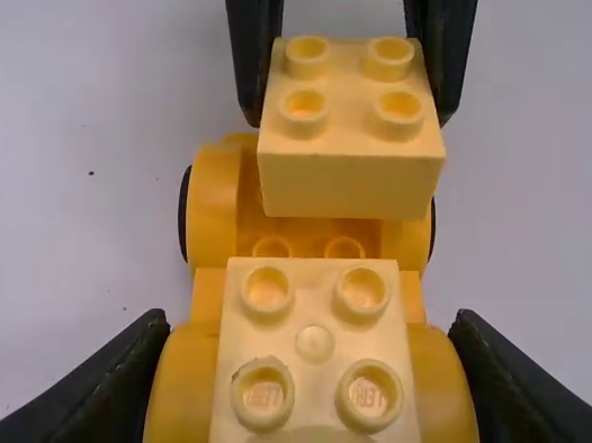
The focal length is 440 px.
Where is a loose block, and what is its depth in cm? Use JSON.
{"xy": [350, 135], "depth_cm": 7.9}
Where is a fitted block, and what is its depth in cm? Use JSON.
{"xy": [316, 347], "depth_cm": 7.2}
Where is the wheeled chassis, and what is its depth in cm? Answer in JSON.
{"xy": [304, 234], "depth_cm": 10.6}
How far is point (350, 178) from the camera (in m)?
0.080
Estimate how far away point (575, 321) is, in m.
0.116
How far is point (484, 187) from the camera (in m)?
0.140
